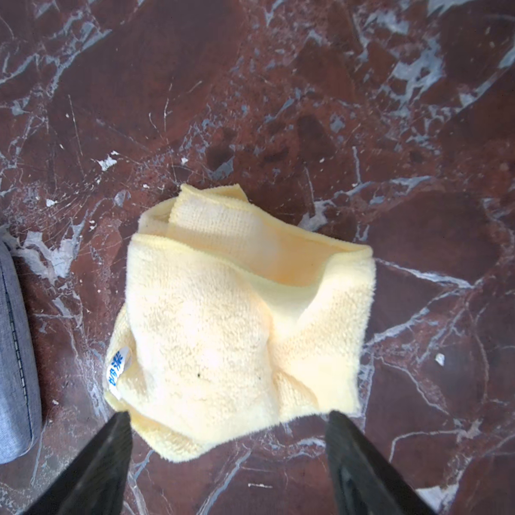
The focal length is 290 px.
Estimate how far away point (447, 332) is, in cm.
18.0
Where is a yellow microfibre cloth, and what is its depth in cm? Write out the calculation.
Location: (237, 338)
Edges: (225, 441), (254, 206)
Size in pixels = √((254 − 225)² + (441 − 206)²) = 237 px
True size ≈ 11.7 cm
Distance = focal length × true size / size in pixels = 290 × 11.7 / 237 = 14.3 cm
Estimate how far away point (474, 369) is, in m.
0.181
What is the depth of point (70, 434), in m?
0.231
